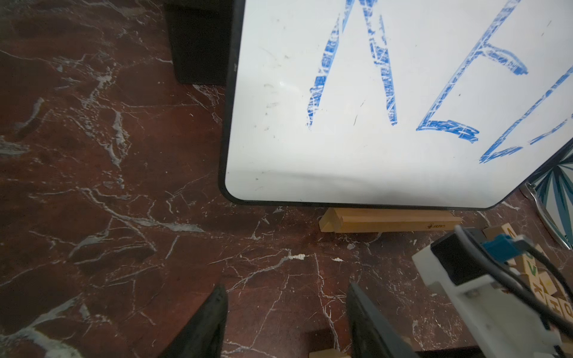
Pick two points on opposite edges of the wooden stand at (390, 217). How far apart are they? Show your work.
Actual span ≈ 2.4 cm
Opposite edges: (390, 209), (390, 231)
Apparent span = 231 - 209 = 22 px
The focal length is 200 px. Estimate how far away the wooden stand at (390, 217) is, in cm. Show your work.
Depth = focal length × actual span / apparent span = 200 × 2.4 / 22 = 21.8 cm
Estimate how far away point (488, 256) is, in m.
0.133
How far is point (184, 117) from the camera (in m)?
0.255
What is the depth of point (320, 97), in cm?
14.1
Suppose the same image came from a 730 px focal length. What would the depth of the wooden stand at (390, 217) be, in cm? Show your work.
Depth = focal length × actual span / apparent span = 730 × 2.4 / 22 = 79.6 cm
